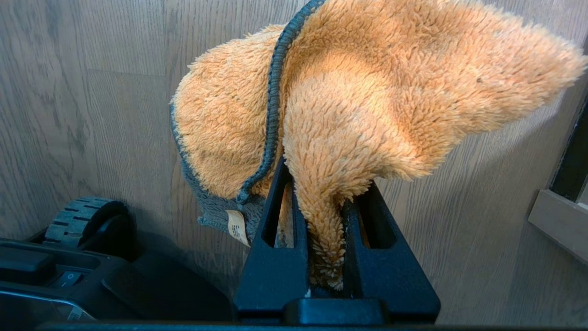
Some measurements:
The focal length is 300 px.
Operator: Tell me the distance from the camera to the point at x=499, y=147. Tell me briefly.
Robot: The point at x=499, y=147 sits 47.6 cm from the camera.
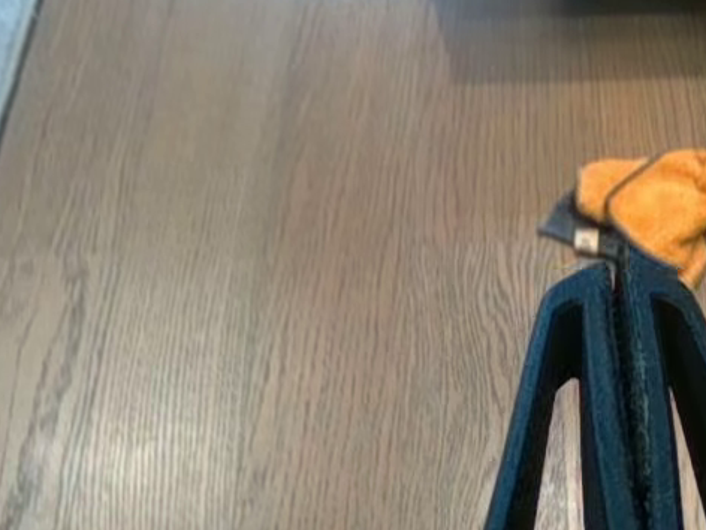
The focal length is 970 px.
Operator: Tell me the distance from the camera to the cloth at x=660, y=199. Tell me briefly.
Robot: The cloth at x=660, y=199 sits 79.7 cm from the camera.
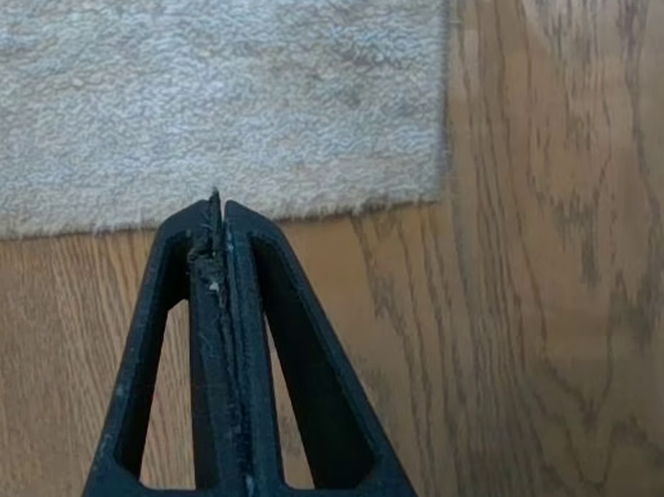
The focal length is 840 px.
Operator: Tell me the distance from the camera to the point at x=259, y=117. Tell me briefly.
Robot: The point at x=259, y=117 sits 47.3 cm from the camera.
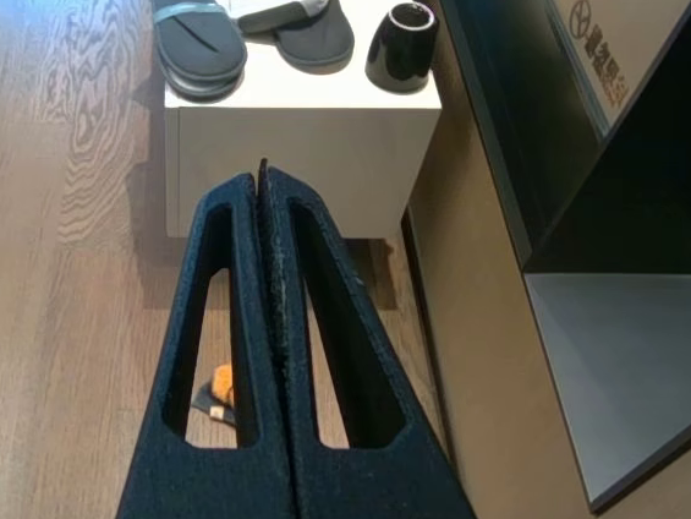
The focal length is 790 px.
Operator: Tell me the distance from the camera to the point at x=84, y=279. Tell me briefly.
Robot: The point at x=84, y=279 sits 132.5 cm from the camera.
